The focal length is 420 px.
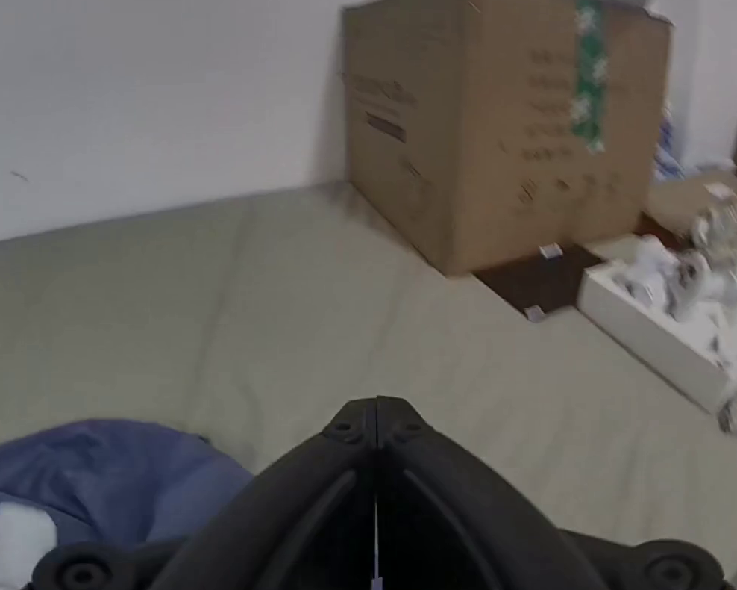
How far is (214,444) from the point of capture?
1.408 ft

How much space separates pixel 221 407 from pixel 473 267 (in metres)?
0.473

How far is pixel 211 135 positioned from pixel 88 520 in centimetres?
93.9

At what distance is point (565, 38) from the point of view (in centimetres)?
54.6

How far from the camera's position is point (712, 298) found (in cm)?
49.1

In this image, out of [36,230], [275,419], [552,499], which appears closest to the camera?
[552,499]

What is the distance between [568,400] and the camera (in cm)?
46.6

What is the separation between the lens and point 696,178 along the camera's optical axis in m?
0.990

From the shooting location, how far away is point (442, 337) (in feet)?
1.907

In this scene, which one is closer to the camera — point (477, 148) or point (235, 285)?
point (477, 148)

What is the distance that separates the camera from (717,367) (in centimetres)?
39.5

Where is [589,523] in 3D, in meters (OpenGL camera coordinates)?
(0.202, -0.221, -0.331)

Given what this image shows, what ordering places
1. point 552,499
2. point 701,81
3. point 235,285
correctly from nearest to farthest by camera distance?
1. point 552,499
2. point 235,285
3. point 701,81

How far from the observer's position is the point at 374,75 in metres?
0.846

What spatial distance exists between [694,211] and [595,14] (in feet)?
1.819

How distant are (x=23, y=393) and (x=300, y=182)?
88.7cm

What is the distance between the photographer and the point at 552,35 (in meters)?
0.538

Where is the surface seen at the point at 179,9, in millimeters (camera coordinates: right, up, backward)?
(-469, 673, -798)

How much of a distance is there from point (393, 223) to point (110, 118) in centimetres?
76.3

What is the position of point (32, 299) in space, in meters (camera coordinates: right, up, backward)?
(-0.645, -0.034, -0.653)

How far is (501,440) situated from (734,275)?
0.444 m

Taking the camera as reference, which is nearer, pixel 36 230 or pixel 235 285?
pixel 235 285

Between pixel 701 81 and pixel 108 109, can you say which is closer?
pixel 108 109
